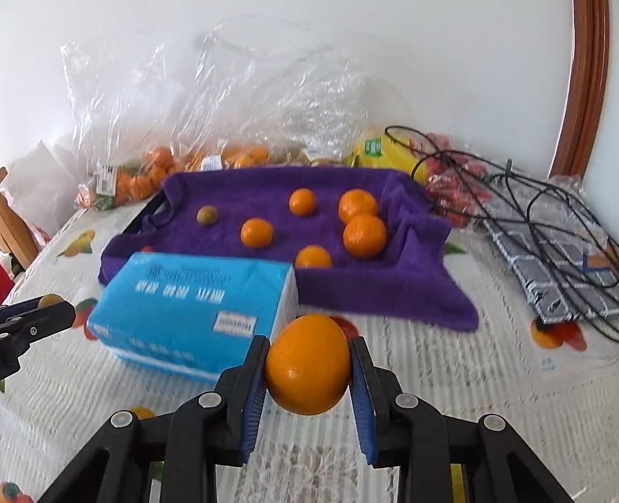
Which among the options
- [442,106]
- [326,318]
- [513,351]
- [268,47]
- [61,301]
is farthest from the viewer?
[442,106]

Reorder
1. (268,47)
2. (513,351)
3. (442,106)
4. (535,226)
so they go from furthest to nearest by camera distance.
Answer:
(442,106) → (268,47) → (535,226) → (513,351)

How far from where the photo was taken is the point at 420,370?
202 millimetres

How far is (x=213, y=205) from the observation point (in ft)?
1.300

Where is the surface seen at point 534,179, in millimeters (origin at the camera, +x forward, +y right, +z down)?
(354, 350, -119)

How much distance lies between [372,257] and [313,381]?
0.207 meters

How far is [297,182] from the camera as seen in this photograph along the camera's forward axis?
0.406 meters

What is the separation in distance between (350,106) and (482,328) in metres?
0.330

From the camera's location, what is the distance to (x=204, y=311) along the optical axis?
0.182 m

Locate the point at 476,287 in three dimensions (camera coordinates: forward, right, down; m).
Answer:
(0.258, 0.165, 0.033)

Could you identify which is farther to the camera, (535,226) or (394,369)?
(535,226)

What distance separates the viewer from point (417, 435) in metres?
0.060

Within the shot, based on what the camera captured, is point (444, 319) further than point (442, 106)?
No

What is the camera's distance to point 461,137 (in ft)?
1.515

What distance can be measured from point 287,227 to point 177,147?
27.3 cm

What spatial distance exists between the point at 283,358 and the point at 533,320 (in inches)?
10.04

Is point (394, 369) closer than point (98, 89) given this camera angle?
Yes

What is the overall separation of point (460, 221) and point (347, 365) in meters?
0.295

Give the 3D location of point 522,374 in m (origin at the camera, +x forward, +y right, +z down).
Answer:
(0.182, 0.176, 0.098)

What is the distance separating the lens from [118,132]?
0.356 m

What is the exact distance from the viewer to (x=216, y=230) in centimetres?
34.9

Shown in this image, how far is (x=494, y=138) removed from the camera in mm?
451

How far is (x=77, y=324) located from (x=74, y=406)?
0.337 ft
